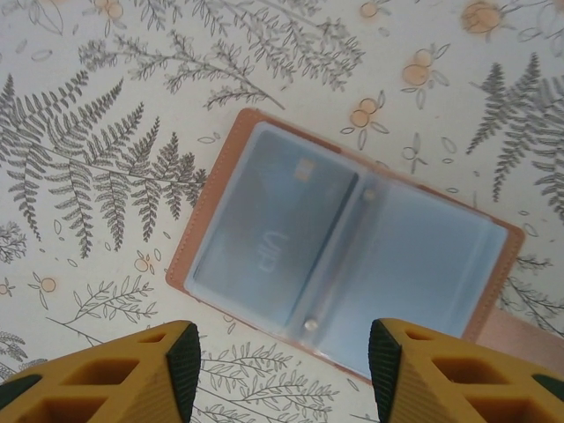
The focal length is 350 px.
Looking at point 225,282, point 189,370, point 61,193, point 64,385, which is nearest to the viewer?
point 64,385

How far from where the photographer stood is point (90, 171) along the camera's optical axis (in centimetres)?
19.6

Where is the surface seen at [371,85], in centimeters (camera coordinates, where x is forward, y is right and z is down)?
(18.4, 4.7, -6.6)

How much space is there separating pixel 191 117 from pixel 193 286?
0.301ft

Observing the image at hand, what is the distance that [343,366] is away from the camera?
0.181 metres

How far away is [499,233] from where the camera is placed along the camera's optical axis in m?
0.174

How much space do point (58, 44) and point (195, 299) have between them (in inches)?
6.53

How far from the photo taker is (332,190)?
17.4 centimetres

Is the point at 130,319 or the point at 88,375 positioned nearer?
the point at 88,375

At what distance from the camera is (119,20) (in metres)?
0.196

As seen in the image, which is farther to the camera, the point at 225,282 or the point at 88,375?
the point at 225,282

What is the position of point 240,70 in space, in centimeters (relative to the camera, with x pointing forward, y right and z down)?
(19.0, -2.3, -7.7)

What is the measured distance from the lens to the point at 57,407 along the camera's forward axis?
5.8 centimetres

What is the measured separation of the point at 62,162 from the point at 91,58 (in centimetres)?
6.2

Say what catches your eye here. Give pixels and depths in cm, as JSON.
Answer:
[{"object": "card holder", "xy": [343, 264], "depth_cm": 17.7}]

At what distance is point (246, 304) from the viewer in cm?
17.4

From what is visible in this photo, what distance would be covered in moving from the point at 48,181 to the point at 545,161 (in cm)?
27.0

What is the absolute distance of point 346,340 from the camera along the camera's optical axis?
179mm
